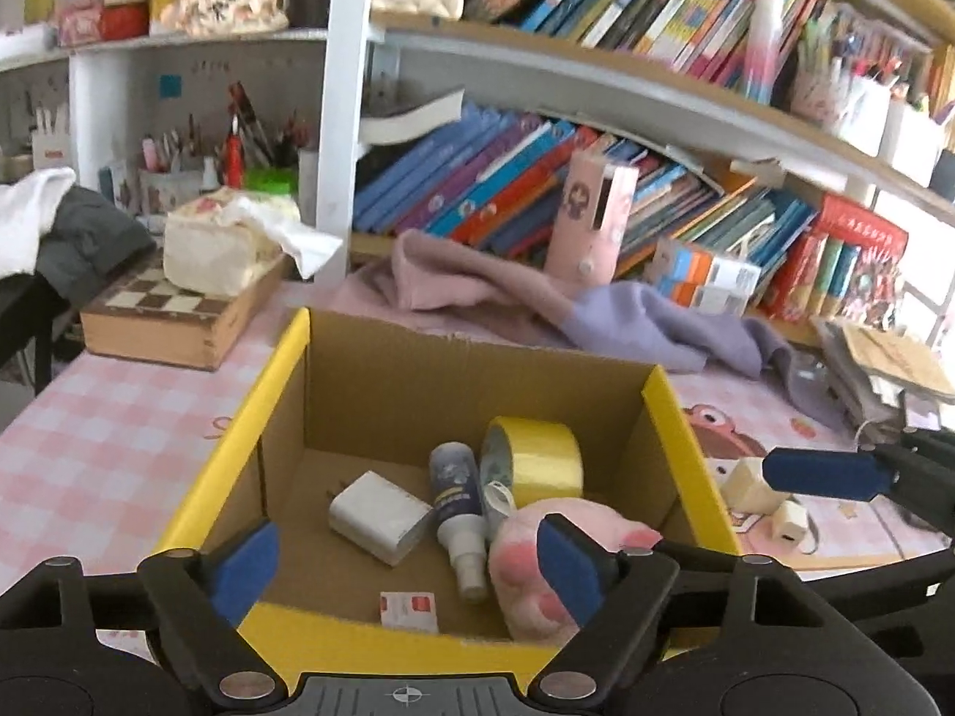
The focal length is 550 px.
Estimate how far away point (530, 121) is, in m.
0.595
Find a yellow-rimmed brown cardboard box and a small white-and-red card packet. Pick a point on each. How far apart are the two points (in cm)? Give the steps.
Yellow-rimmed brown cardboard box: pixel (658, 394), depth ≈ 31.6 cm
Small white-and-red card packet: pixel (409, 611), depth ≈ 28.1 cm
Difference across the image ≈ 19.4 cm
Depth difference = 31.6 - 28.1 = 3.5 cm
Straight-line distance = √(difference across the image² + depth difference²) = √(19.4² + 3.5²) = 19.7 cm
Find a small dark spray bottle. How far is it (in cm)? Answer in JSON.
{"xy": [458, 511], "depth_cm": 32.5}
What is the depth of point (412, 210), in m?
0.668
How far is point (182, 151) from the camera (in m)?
0.739
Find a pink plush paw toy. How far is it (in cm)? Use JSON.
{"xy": [519, 563], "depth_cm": 23.5}
